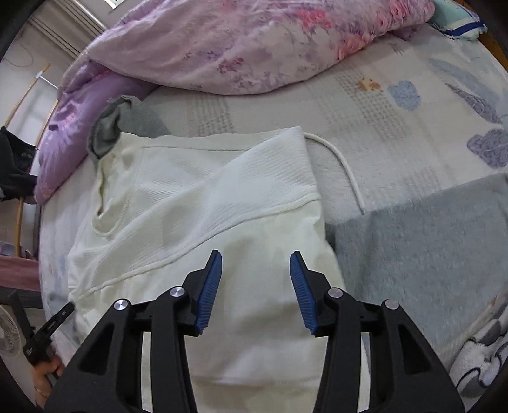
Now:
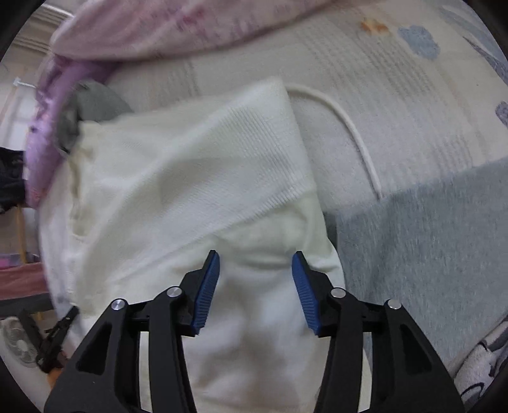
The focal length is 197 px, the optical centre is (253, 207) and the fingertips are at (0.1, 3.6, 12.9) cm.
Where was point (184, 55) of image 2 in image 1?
[220, 95]
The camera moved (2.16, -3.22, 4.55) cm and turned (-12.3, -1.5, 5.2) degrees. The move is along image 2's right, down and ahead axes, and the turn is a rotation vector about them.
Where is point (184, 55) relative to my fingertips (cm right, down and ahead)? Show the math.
Same point in image 1: (220, 95)
Lens distortion: too large to triangulate
Depth by eye ≈ 16.4 cm
Right of the camera ≈ -7.9 cm
Down from the camera ≈ -17.4 cm
Offset = (right, down, depth) − fingertips = (-7.9, -17.4, 16.4) − (0.1, 3.6, 12.9) = (-8.0, -21.0, 3.5) cm
Between the fingers? no
